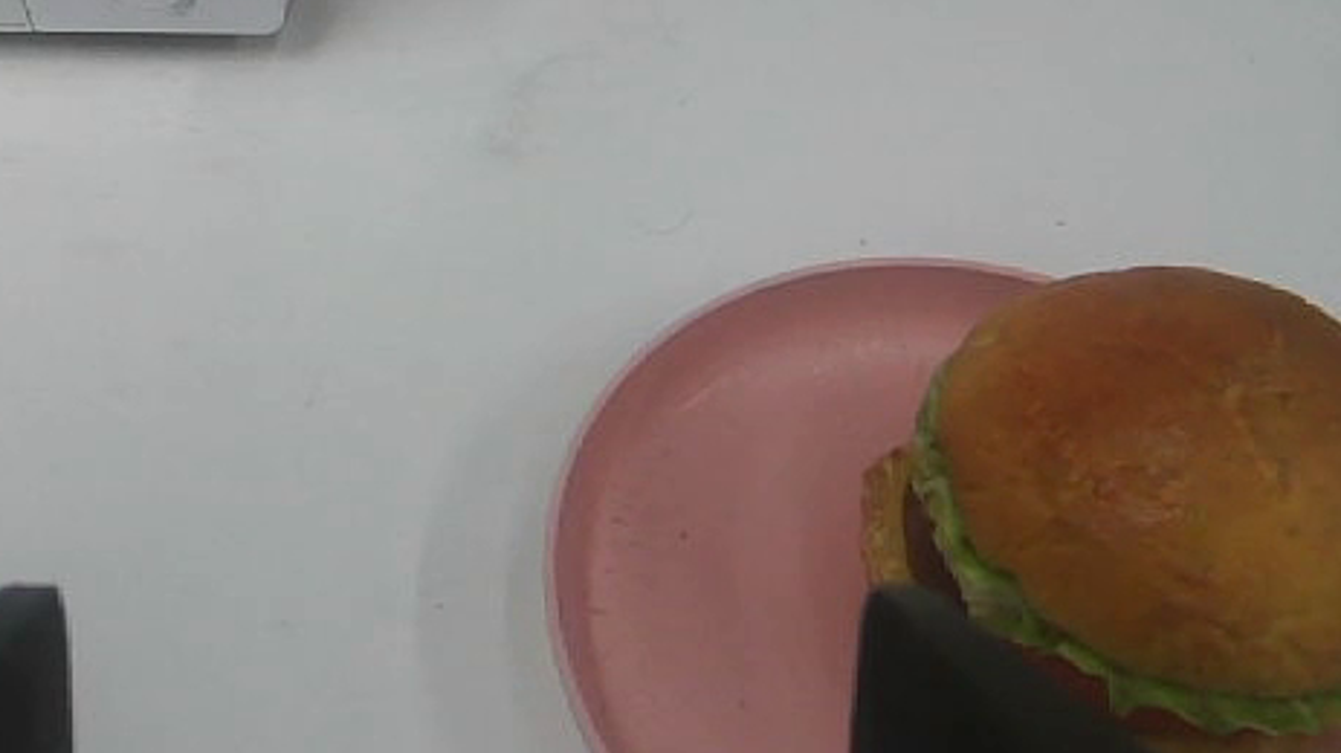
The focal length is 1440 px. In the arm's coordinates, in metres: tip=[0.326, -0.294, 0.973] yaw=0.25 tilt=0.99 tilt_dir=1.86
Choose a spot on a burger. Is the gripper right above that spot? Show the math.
Burger: at (1165, 450)
Going straight down, the gripper lands: below the picture
Gap right in the picture: about 0.131 m
Gap up in the picture: about 0.097 m
Picture right, in the arm's axes = (cos(yaw), sin(yaw)) = (cos(0.25), sin(0.25)) = (0.969, 0.247)
Picture up, in the arm's axes = (-sin(yaw), cos(yaw)) = (-0.247, 0.969)
Move = gap right * picture right + gap up * picture up = 0.131 * (0.969, 0.247) + 0.097 * (-0.247, 0.969) = (0.103, 0.126) m
Target = tip + move = (0.326, -0.294) + (0.103, 0.126) = (0.429, -0.168) m
Length of the move = sqrt(0.103^2 + 0.126^2) = 0.163 m
Lined up (within 0.02 m)? 0.163 >= 0.02, so no
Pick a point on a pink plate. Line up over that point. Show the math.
Pink plate: at (731, 540)
Going straight down, the gripper lands: below the picture
Gap right in the picture: about 0.064 m
Gap up in the picture: about 0.133 m
Picture right, in the arm's axes = (cos(yaw), sin(yaw)) = (cos(0.25), sin(0.25)) = (0.969, 0.247)
Picture up, in the arm's axes = (-sin(yaw), cos(yaw)) = (-0.247, 0.969)
Move = gap right * picture right + gap up * picture up = 0.064 * (0.969, 0.247) + 0.133 * (-0.247, 0.969) = (0.029, 0.145) m
Target = tip + move = (0.326, -0.294) + (0.029, 0.145) = (0.355, -0.149) m
Length of the move = sqrt(0.029^2 + 0.145^2) = 0.148 m
Lined up already (within 0.02 m)? 0.148 >= 0.02, so no
